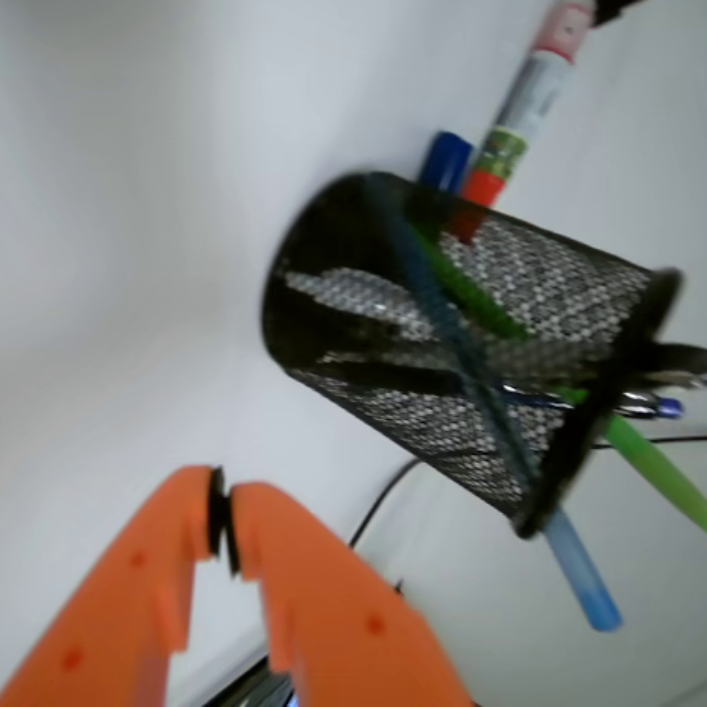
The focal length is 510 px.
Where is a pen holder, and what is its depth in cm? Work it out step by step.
Position in the image: (563, 319)
Edges: (299, 218), (610, 410)
Size in the image = sqrt((610 - 299)**2 + (410 - 218)**2) = 365 px
True size ~ 10.4 cm
Depth = focal length * true size / size in the image = 510 * 10.4 / 365 = 14.5 cm
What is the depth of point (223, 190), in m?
0.141
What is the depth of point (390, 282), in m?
0.167
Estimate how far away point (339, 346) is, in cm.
17.2
